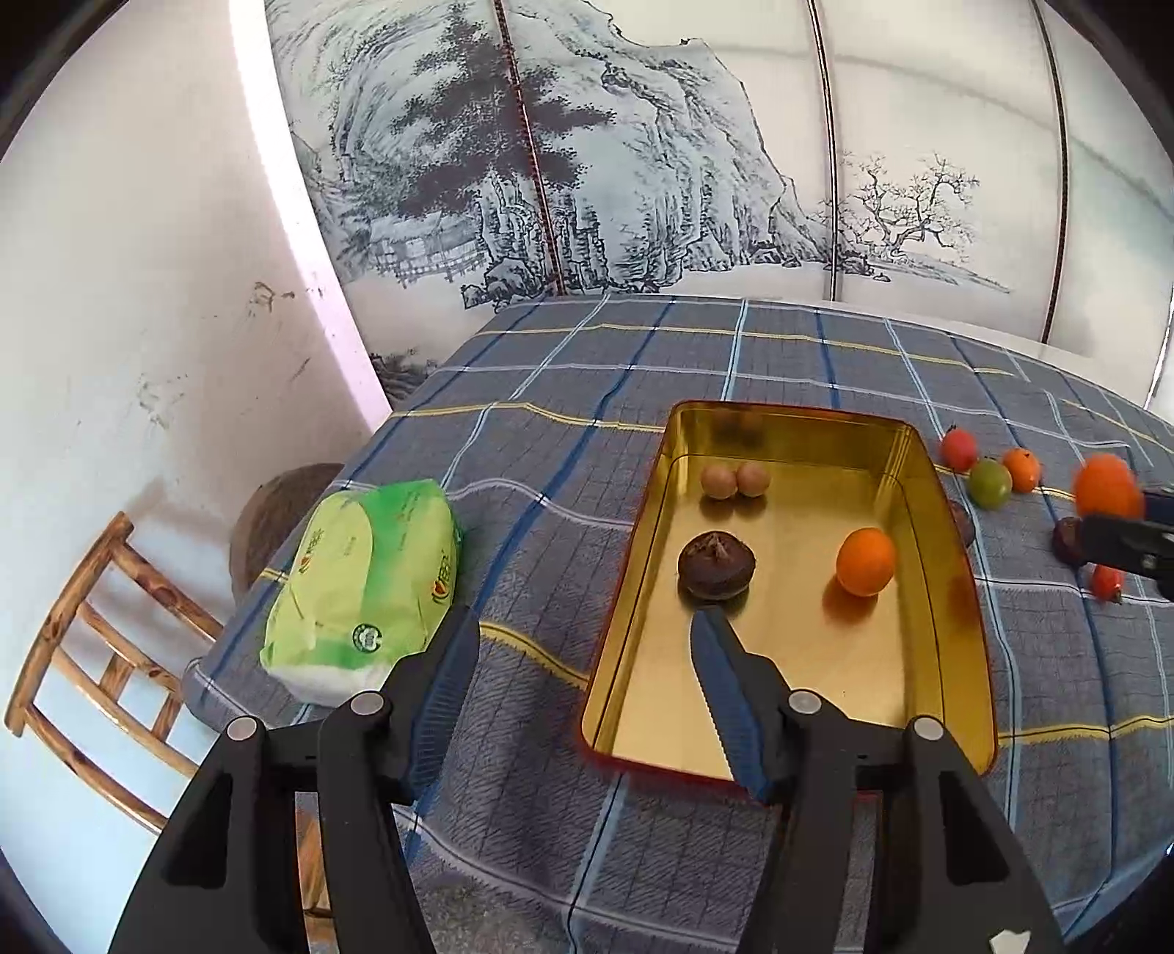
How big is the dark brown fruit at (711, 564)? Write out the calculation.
True size ≈ 3.9 cm
Edge pixels: (682, 550), (748, 583)
Size in pixels = √((748 − 682)² + (583 − 550)²) = 74 px
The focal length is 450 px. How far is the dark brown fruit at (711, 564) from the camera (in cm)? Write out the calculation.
Depth = focal length × true size / size in pixels = 450 × 3.9 / 74 = 23.7 cm
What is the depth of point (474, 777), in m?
0.16
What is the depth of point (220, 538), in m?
0.68
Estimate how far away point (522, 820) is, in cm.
15.1
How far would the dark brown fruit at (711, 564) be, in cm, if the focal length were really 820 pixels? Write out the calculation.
Depth = focal length × true size / size in pixels = 820 × 3.9 / 74 = 43.2 cm
